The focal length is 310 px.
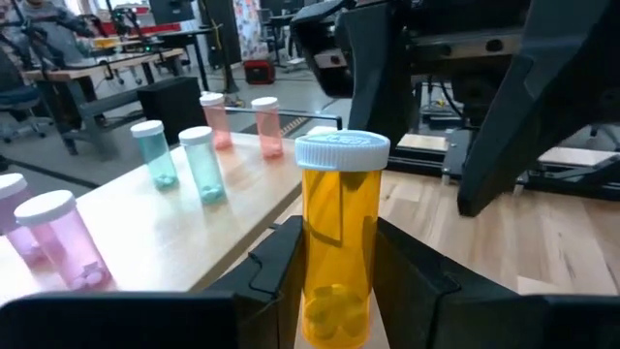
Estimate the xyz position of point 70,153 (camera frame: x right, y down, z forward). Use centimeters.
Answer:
(-244.1, -23.6, 313.3)

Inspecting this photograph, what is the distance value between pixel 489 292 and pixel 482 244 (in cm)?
39.6

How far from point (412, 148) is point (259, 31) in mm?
4697

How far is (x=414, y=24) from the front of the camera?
14.6 centimetres

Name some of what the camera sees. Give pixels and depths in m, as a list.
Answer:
- orange bottle (337,238): 0.088 m

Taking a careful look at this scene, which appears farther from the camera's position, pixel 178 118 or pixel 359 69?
pixel 178 118

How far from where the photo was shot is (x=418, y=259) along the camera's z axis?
0.239ft

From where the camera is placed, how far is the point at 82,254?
0.608ft

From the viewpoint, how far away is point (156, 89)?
288.3 centimetres

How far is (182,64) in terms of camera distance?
3634 millimetres

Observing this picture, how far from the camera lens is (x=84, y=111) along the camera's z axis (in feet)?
9.17

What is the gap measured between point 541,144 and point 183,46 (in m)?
4.09

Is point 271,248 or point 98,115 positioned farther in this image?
point 98,115

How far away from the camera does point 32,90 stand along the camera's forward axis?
309.3 centimetres

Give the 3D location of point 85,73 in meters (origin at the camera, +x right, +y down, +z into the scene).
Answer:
(-1.876, -0.860, 2.572)

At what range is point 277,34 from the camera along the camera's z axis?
485.6 centimetres

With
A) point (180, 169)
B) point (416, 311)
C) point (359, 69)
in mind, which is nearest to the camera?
point (416, 311)

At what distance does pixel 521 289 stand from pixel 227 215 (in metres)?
0.32
